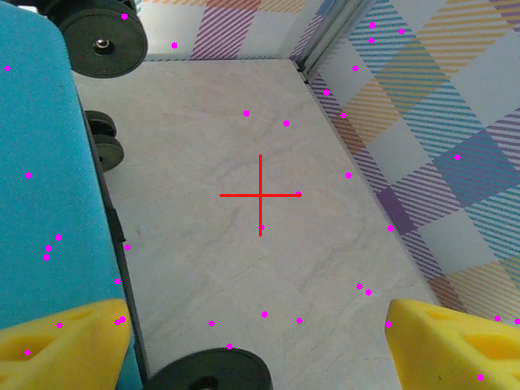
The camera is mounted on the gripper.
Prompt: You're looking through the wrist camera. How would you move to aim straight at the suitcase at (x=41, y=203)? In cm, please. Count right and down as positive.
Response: [-7.1, -2.5]

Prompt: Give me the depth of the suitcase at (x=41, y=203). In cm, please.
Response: 10.4

